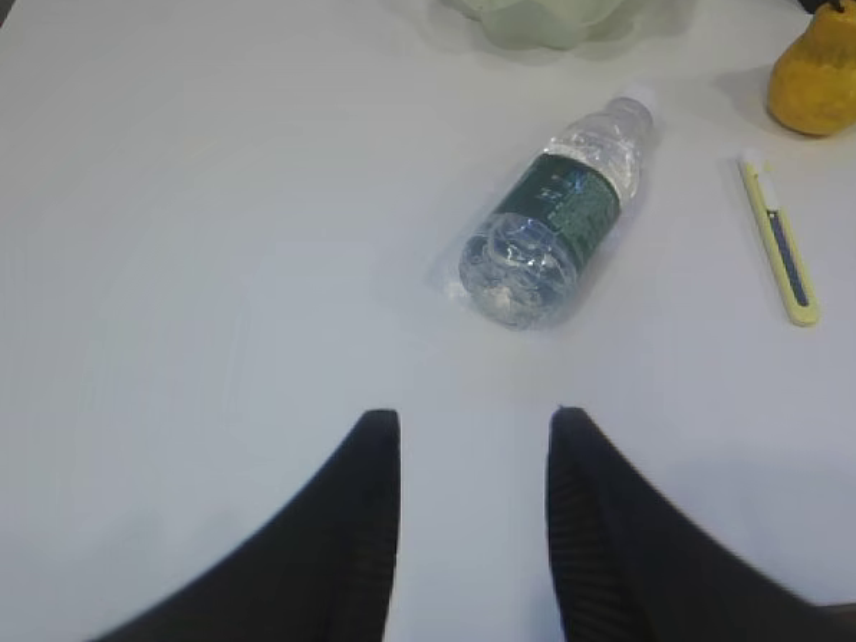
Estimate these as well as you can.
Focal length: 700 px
If a printed copy of the photo were rotated by 180 degrees twice, where would the yellow pear be, right or left? -> Right
A scan reads the image's pixels row by row starting from the bottom. Which does it reach first, the bottle @ column 524, row 260 or the yellow pear? -> The bottle
If you tore the picture into two strips with a vertical tear separating the bottle @ column 524, row 260 from the yellow pear, which strip would the bottle @ column 524, row 260 be on, the left or right strip? -> Left
